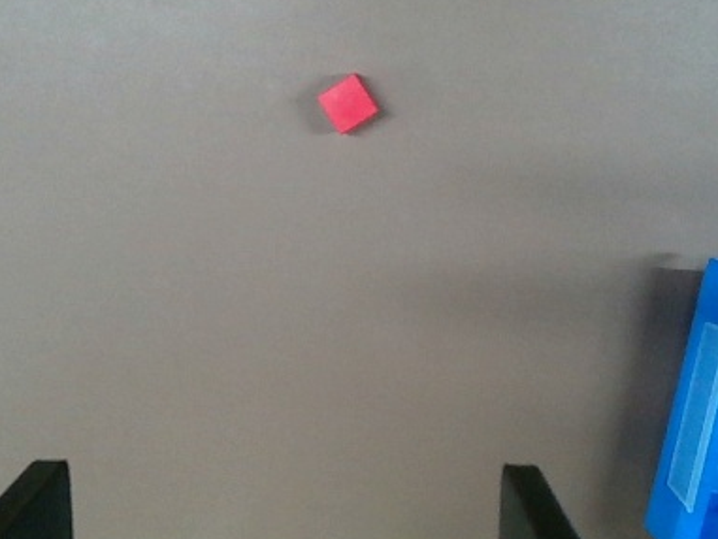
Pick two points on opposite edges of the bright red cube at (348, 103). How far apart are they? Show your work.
Actual size ≈ 3.6 cm
Opposite edges: (328, 117), (367, 92)
Apparent size = √((367 - 328)² + (117 - 92)²) = 46 px
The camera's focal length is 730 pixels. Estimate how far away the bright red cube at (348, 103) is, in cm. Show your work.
Distance = focal length · actual size / apparent size = 730 · 3.6 / 46 = 57.1 cm
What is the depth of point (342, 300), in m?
0.620
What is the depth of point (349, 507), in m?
0.659
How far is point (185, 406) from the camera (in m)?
0.646
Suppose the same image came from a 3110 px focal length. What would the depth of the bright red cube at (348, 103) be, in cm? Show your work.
Distance = focal length · actual size / apparent size = 3110 · 3.6 / 46 = 243.4 cm
